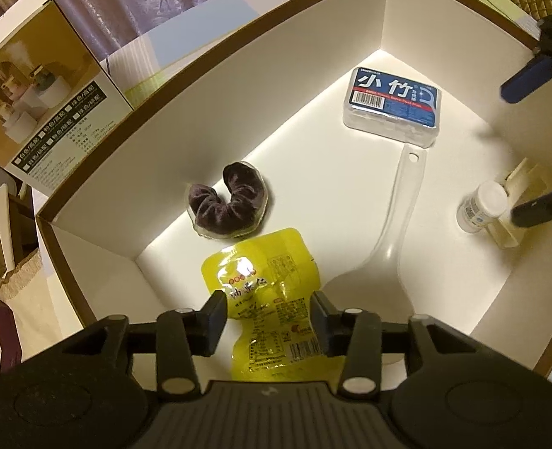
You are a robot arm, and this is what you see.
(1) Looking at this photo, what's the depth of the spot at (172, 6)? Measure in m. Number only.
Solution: 1.033
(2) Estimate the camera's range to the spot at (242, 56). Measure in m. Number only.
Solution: 0.178
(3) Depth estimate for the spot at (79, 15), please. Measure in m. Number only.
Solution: 0.808
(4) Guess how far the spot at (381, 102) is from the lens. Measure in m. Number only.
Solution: 0.232
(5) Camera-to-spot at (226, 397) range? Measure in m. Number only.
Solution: 0.057
